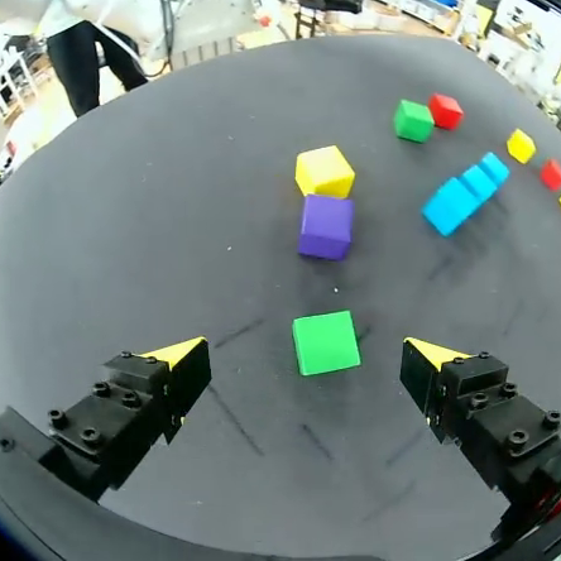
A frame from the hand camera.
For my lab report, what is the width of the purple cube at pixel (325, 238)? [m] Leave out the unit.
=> 0.028
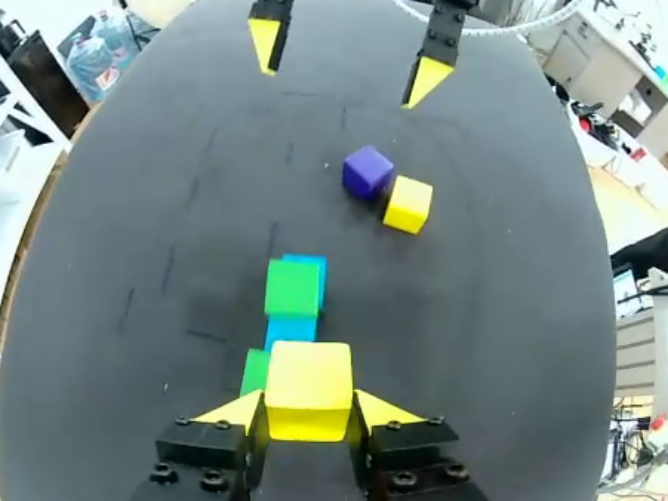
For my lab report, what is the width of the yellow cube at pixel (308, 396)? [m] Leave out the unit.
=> 0.030
